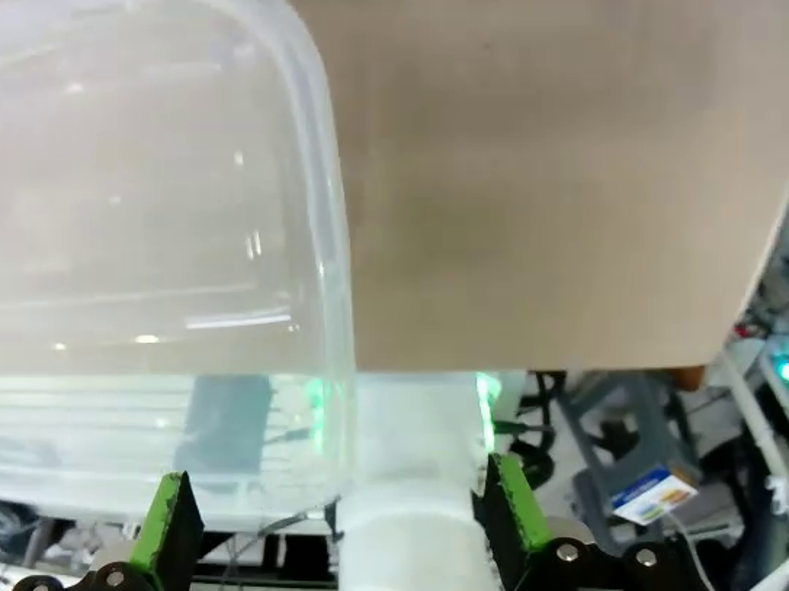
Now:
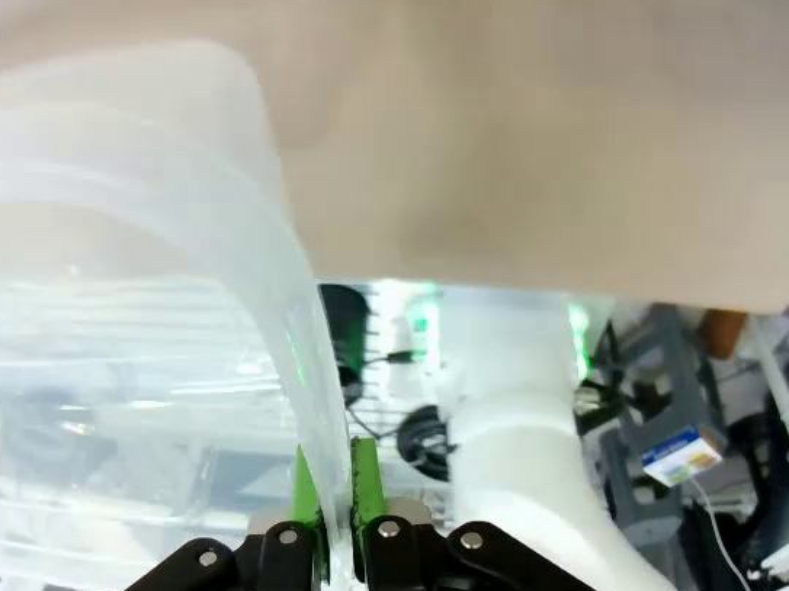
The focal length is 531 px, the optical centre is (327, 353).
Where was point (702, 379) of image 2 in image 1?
[671, 414]
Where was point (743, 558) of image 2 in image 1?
[731, 586]
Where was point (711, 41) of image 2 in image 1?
[565, 57]
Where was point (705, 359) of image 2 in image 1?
[673, 393]
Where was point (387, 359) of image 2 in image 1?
[285, 436]
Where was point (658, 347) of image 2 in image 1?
[621, 387]
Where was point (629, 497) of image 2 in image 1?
[608, 536]
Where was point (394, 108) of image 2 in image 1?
[191, 195]
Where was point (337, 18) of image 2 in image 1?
[115, 107]
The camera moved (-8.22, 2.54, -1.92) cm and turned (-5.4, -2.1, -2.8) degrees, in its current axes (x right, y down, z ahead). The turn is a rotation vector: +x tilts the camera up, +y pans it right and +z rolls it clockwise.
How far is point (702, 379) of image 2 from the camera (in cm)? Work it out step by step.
Same point in image 1: (671, 414)
Lens distortion: too large to triangulate
Depth by eye ≈ 138.2 cm
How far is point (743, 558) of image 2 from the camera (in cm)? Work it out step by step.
Same point in image 1: (731, 586)
Lens distortion: too large to triangulate
Depth by eye ≈ 149.2 cm
